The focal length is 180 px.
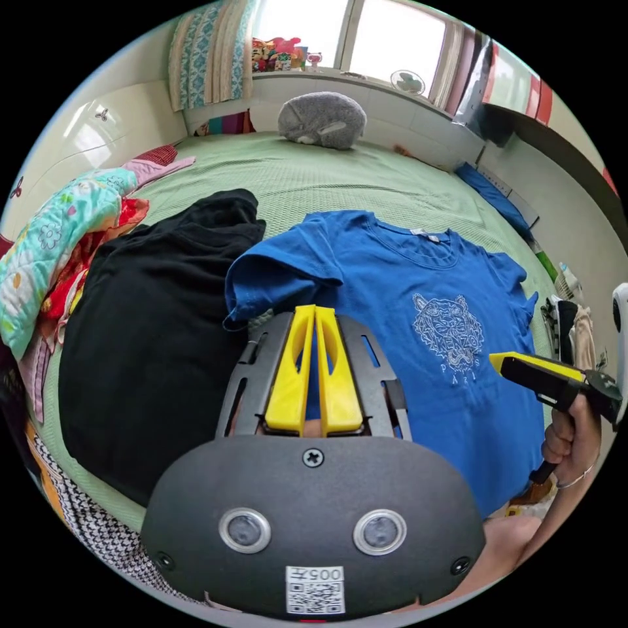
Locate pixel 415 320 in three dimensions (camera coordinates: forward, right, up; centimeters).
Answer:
(20.0, 11.7, -0.3)

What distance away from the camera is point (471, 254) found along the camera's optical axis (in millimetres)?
288

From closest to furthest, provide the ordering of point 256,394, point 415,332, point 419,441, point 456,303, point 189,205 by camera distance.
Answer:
1. point 256,394
2. point 419,441
3. point 415,332
4. point 456,303
5. point 189,205

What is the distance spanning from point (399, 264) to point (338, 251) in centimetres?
8.9

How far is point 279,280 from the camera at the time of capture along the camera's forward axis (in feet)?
0.495

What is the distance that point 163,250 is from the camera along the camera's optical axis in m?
0.151

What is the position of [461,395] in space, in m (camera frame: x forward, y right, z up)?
(0.163, 0.169, -0.090)

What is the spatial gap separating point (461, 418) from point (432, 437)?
47 millimetres

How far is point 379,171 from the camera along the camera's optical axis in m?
0.493

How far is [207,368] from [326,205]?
30.8 centimetres

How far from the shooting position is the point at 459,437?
14.1 cm

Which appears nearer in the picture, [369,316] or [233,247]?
[233,247]

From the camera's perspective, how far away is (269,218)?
25.3cm

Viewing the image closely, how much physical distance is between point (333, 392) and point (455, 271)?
31.2 centimetres

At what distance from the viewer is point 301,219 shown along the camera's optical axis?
0.854 ft

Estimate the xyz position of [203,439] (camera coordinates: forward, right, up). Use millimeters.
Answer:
(105, -86, -92)

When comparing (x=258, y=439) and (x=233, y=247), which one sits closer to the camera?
(x=258, y=439)

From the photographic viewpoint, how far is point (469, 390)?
0.166m

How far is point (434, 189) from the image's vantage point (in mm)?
495

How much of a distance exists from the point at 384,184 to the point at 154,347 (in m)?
0.599

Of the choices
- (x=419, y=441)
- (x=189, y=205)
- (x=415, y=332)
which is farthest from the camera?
(x=189, y=205)

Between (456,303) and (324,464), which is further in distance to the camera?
(456,303)
